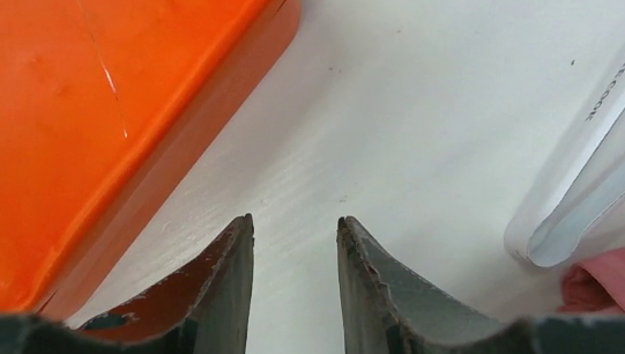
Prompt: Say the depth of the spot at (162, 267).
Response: About 0.211 m.

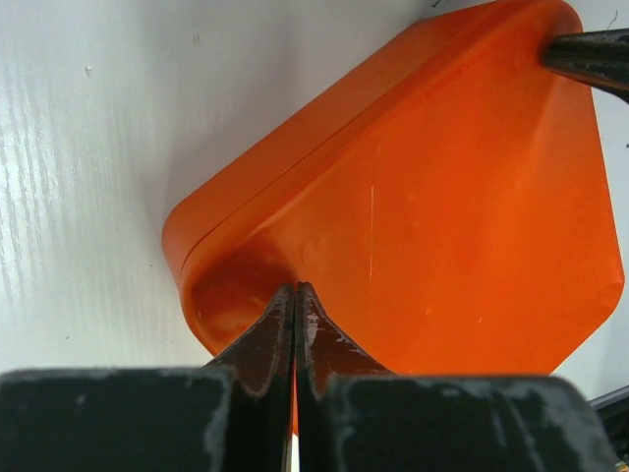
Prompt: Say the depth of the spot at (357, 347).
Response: About 0.089 m.

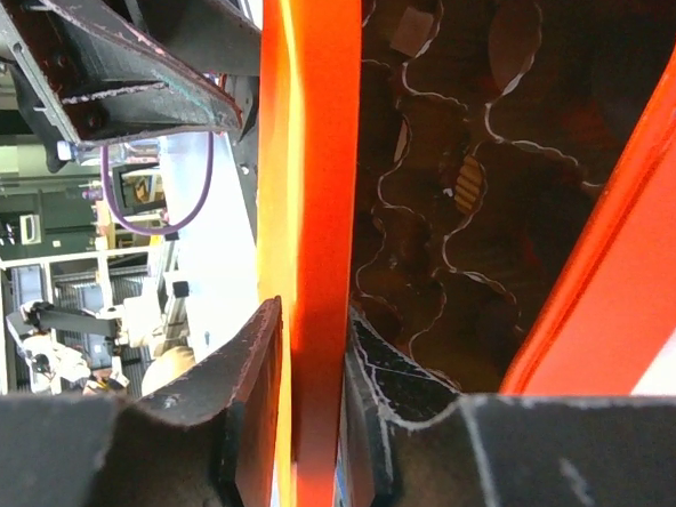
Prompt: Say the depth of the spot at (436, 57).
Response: About 0.169 m.

